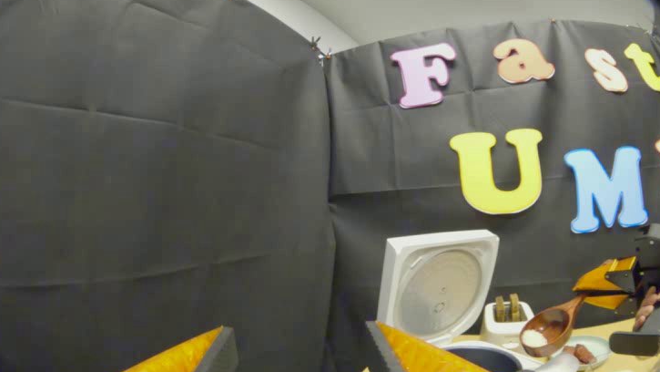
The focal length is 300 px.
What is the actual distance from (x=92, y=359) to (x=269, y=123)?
99.0cm

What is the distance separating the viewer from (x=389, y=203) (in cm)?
112.3

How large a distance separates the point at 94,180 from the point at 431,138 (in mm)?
1106

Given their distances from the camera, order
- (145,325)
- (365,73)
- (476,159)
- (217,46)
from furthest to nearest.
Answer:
(365,73)
(476,159)
(217,46)
(145,325)

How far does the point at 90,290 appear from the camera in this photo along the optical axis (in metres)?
0.414

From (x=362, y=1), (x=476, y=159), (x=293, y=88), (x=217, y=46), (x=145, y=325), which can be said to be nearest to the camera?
(x=145, y=325)

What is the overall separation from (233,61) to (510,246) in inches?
46.85

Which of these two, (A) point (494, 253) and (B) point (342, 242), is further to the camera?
(B) point (342, 242)

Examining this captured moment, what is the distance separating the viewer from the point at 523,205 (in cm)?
83.5

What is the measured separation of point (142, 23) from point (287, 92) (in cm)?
66.7

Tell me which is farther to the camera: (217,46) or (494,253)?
(217,46)

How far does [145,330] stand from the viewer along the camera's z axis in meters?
0.502

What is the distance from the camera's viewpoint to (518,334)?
49.1 cm

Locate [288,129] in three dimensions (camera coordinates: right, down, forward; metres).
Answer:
(-0.159, -0.253, 1.104)

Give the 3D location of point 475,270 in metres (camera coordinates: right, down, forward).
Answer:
(0.298, 0.185, 0.511)

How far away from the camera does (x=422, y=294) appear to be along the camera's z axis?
48.6cm

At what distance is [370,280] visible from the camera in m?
1.089

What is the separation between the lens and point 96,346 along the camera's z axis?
1.257ft

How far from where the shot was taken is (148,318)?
0.519 meters

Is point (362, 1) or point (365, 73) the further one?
point (362, 1)

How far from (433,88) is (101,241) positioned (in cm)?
127.8

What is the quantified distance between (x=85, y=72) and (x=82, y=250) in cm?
45.1

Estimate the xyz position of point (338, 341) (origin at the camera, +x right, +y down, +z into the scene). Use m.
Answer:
(0.055, 0.759, 1.096)
